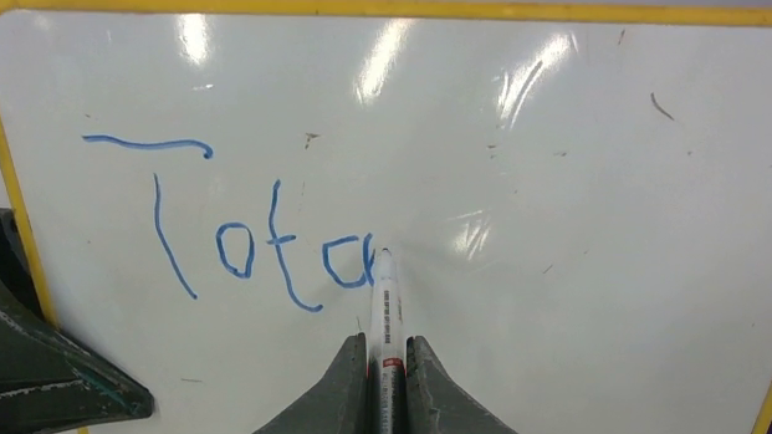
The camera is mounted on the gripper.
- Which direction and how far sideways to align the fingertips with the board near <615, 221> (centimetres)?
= 9.7 right
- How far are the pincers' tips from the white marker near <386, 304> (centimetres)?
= 1.5
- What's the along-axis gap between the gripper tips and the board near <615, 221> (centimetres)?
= 8.6
